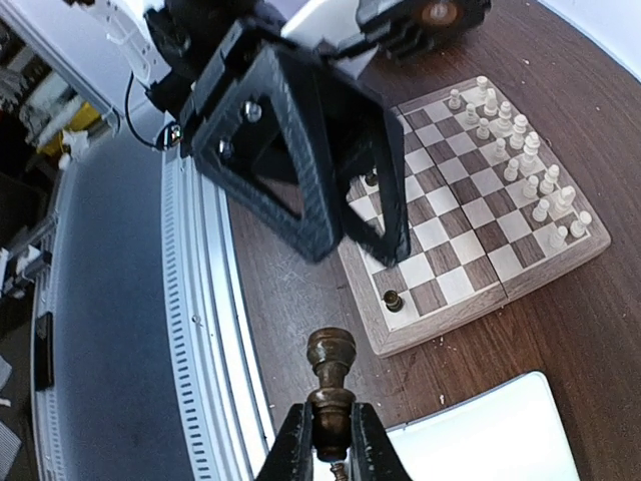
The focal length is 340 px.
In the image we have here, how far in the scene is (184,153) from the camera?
57.1cm

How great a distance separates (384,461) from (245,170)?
0.381 ft

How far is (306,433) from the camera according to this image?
3.02 inches

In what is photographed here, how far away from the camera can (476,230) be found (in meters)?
0.332

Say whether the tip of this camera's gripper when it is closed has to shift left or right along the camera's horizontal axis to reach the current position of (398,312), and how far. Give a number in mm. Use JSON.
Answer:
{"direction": "right", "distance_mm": 70}

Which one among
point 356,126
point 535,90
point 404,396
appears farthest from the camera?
point 535,90

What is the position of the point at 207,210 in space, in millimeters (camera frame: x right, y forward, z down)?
(-177, 492, -41)

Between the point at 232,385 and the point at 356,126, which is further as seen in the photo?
the point at 232,385

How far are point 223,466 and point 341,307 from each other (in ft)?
0.791

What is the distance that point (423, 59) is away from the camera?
0.494 m

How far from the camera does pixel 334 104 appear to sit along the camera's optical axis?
162 millimetres

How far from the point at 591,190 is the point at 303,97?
392 millimetres

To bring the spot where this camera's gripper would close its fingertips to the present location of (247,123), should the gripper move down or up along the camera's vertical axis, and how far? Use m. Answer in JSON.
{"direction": "up", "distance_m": 0.102}

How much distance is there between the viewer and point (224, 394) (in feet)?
1.204

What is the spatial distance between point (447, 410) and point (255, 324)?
23.8 centimetres

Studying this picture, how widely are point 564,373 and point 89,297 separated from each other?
71.5cm

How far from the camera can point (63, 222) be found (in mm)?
650

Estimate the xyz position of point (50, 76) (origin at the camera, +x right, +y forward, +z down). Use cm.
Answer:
(-78.7, 67.4, -46.2)

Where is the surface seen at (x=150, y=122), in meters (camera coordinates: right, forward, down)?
(-0.396, 0.673, -0.262)

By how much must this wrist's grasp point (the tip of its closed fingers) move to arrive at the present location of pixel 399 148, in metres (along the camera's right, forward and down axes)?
(0.034, 0.066, -0.098)

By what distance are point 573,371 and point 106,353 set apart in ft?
2.079

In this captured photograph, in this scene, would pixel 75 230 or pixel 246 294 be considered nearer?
pixel 246 294

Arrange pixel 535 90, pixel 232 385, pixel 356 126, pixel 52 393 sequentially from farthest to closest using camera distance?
pixel 52 393 > pixel 535 90 > pixel 232 385 > pixel 356 126

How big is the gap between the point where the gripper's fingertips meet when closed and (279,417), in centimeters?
29.0

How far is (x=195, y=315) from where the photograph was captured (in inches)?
16.67

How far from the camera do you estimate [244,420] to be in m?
0.347
